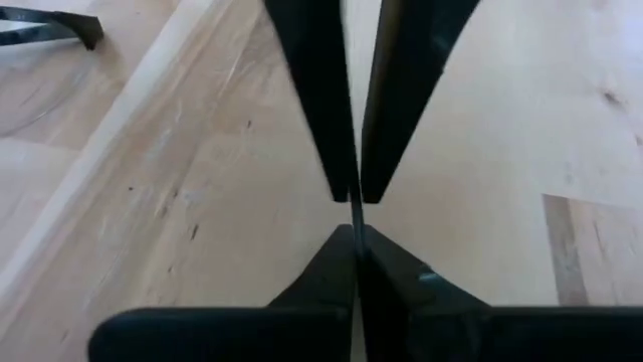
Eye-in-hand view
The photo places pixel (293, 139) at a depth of 11 cm.
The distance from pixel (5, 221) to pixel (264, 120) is 8 cm.
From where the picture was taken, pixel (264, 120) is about 11 cm away.
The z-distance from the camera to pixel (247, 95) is 11 cm.
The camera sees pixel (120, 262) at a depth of 9 cm.
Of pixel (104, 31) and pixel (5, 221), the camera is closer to pixel (5, 221).
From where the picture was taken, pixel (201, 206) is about 9 cm away.
